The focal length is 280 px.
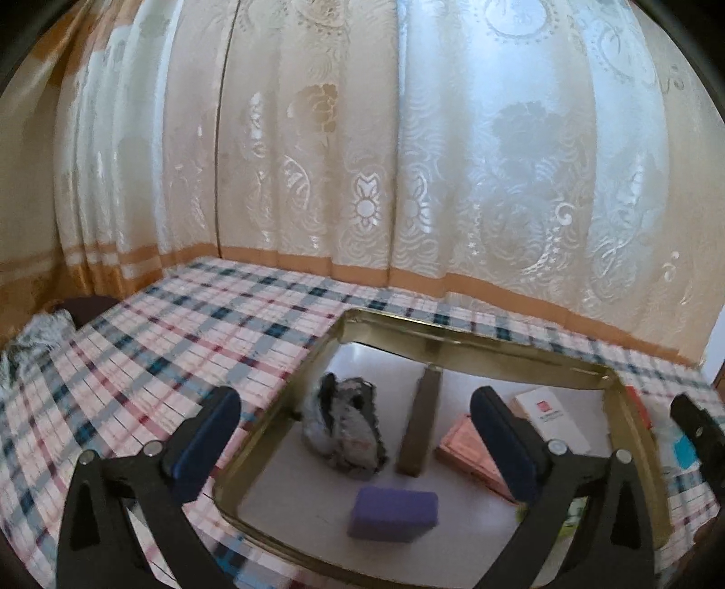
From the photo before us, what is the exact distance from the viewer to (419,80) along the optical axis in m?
0.237

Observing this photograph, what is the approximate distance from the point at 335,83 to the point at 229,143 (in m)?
0.194

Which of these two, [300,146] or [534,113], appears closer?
[534,113]

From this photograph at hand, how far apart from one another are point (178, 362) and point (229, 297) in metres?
0.137

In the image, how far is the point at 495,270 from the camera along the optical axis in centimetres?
35.1

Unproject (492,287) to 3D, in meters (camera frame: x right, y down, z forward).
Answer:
(0.199, -0.032, 0.364)

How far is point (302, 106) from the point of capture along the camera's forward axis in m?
0.304

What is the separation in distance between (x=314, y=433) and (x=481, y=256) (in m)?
0.322

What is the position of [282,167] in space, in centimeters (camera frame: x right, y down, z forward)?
(-10.6, -20.9, 35.8)

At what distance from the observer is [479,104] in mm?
260

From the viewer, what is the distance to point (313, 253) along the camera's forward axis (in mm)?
416

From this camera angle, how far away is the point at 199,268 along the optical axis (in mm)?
433

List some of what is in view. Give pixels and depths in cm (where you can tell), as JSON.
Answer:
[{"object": "lace curtain", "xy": [408, 159]}, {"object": "purple block", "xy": [392, 514], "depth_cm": 9.7}, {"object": "gold tray", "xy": [476, 342], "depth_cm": 22.7}]

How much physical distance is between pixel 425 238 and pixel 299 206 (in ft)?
0.614

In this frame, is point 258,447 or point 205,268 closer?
point 258,447

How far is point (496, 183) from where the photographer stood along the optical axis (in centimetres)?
30.1

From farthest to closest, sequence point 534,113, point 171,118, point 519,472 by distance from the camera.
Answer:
point 171,118 → point 534,113 → point 519,472

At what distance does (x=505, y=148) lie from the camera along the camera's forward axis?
27.4 cm
